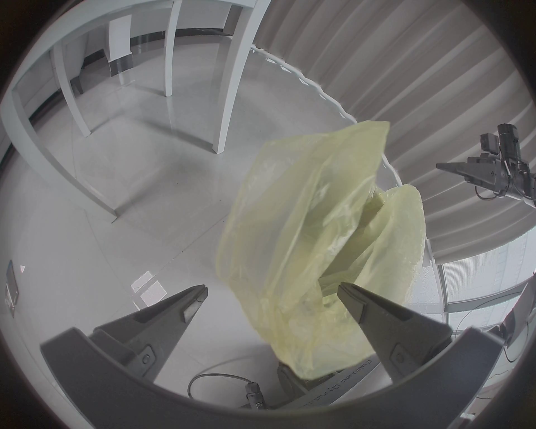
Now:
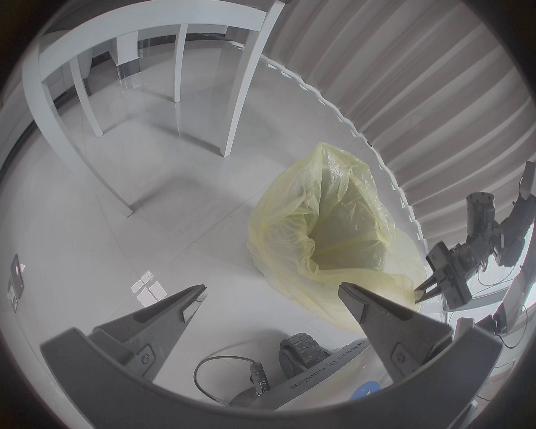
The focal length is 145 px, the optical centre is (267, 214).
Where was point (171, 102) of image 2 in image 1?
[162, 97]
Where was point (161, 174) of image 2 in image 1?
[148, 175]
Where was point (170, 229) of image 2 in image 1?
[158, 236]
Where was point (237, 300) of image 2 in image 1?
[232, 314]
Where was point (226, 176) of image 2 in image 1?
[219, 176]
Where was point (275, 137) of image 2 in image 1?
[275, 133]
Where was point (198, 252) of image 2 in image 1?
[187, 262]
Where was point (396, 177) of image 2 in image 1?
[400, 175]
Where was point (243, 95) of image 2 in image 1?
[237, 84]
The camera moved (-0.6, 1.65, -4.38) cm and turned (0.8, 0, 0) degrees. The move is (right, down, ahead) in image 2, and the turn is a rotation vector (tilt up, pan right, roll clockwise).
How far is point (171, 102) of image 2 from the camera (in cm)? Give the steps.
Match in image 1: (162, 97)
Lens distortion: too large to triangulate
Estimated depth ≈ 44.0 cm
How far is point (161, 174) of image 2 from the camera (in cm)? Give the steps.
Match in image 1: (148, 175)
Lens distortion: too large to triangulate
Estimated depth ≈ 35.1 cm
